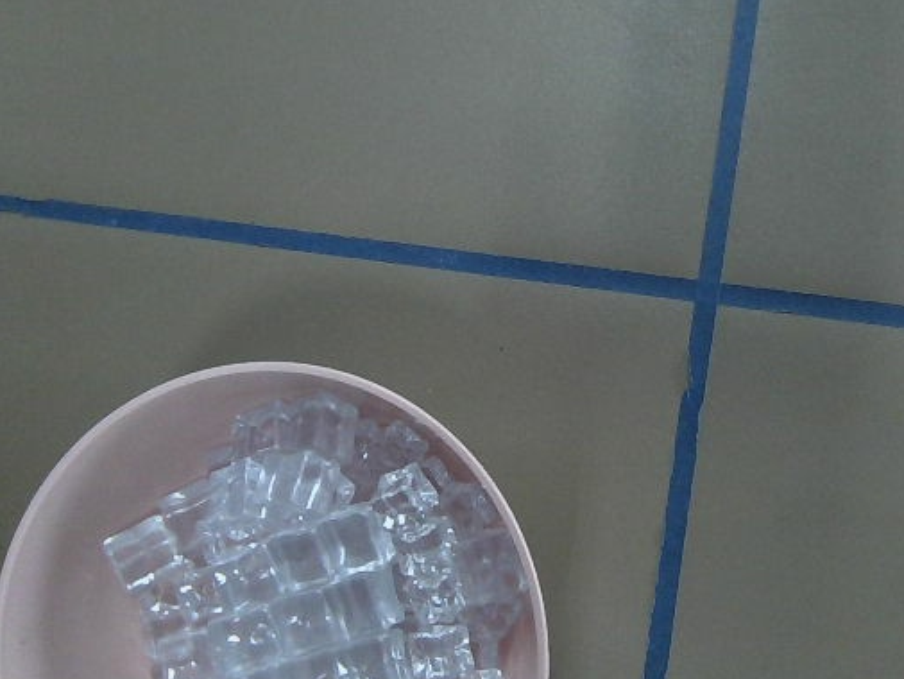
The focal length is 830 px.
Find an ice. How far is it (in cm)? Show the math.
Pixel: (144, 547)
Endpoints: (130, 526), (153, 571)
Size in pixels = √((153 - 130)² + (571 - 526)²) = 51 px
Physical size ≈ 2.1 cm
Depth = focal length × physical size / size in pixels = 830 × 2.1 / 51 = 34.2 cm
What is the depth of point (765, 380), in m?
0.370
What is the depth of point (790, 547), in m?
0.363
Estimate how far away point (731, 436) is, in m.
0.369
